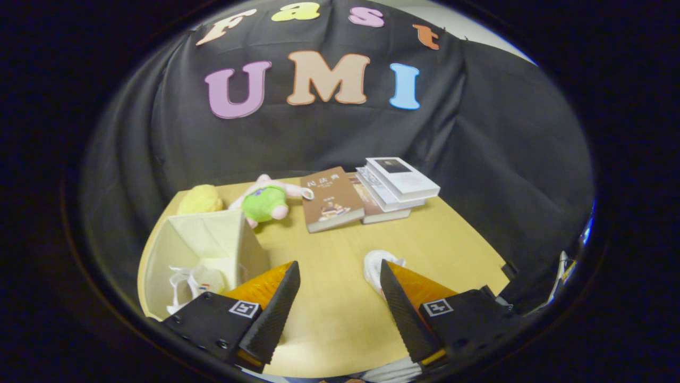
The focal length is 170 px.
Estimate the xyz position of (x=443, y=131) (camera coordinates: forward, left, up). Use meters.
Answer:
(0.850, -0.603, 0.460)

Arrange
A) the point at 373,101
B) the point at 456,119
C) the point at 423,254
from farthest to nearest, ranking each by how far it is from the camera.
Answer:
the point at 456,119
the point at 373,101
the point at 423,254

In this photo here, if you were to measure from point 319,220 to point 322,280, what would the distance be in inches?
6.91

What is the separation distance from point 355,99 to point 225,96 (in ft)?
1.996

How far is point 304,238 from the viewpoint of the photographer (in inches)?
17.63

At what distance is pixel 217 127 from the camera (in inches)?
23.33

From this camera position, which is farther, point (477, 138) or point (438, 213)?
point (477, 138)

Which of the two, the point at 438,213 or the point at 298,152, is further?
the point at 298,152

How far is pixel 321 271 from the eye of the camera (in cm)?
36.8

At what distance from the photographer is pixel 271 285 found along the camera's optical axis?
0.098 metres

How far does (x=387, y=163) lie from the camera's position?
68.0 centimetres

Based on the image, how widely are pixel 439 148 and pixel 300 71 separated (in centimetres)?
88.1

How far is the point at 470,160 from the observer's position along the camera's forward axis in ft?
2.643

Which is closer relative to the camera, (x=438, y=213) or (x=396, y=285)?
(x=396, y=285)

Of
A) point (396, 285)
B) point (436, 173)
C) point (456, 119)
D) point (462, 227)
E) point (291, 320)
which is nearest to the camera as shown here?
point (396, 285)

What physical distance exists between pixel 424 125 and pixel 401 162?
14.20 inches

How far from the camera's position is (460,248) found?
0.427m

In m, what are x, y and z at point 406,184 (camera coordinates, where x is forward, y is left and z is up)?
(0.529, -0.201, 0.050)

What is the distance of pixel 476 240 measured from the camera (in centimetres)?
45.1

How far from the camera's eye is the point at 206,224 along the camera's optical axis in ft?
0.867

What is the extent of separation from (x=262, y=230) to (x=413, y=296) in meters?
0.460

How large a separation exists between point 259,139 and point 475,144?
1.160 m

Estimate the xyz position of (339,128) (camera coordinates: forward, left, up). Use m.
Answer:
(0.768, 0.018, 0.378)
